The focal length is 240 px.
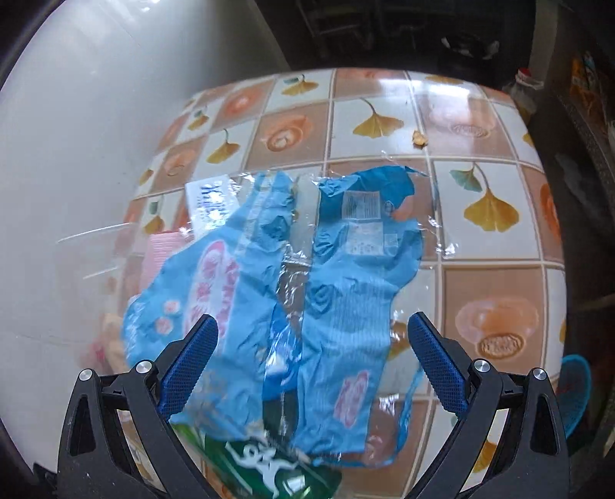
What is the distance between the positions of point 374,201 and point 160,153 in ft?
1.330

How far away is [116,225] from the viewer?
33.6 centimetres

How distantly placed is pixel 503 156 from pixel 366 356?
0.227 metres

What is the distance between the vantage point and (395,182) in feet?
0.607

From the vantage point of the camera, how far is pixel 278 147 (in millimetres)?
246

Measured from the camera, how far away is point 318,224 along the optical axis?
20.0cm

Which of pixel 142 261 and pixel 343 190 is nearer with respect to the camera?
pixel 343 190

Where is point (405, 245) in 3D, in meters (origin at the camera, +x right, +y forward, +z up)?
(0.069, 0.173, 0.005)

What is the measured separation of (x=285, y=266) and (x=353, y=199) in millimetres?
80

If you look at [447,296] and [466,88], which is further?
[466,88]

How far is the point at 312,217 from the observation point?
20.4 centimetres

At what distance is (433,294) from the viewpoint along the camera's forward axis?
155mm

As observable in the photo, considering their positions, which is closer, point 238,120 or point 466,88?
point 466,88

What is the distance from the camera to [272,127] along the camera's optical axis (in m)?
0.263

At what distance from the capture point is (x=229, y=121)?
0.994 ft

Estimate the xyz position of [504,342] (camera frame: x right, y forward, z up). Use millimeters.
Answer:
(142, 124, -68)

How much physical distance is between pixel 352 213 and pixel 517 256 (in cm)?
14.9

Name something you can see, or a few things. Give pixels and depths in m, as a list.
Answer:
- wrapper [308, 292]: 0.181 m
